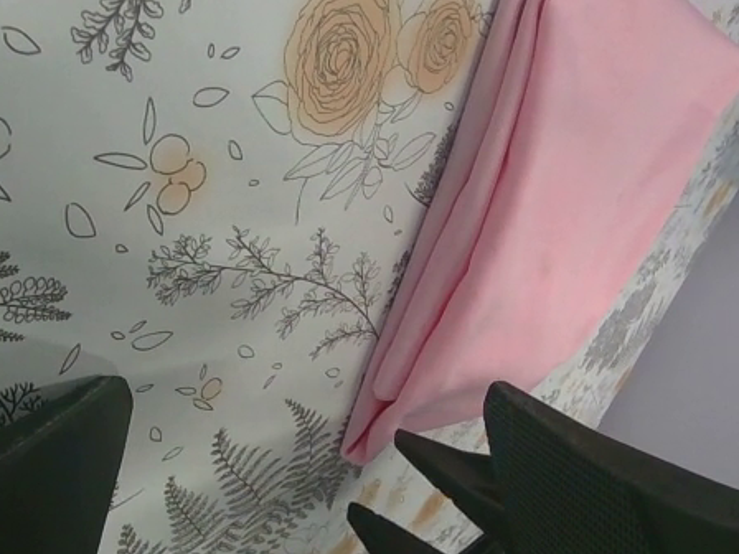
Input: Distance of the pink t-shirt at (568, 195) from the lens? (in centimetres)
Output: 25.7
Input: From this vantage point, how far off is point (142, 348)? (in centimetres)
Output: 14.7
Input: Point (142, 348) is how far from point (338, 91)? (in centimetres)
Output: 7.8
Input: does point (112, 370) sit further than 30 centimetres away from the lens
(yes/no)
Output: no
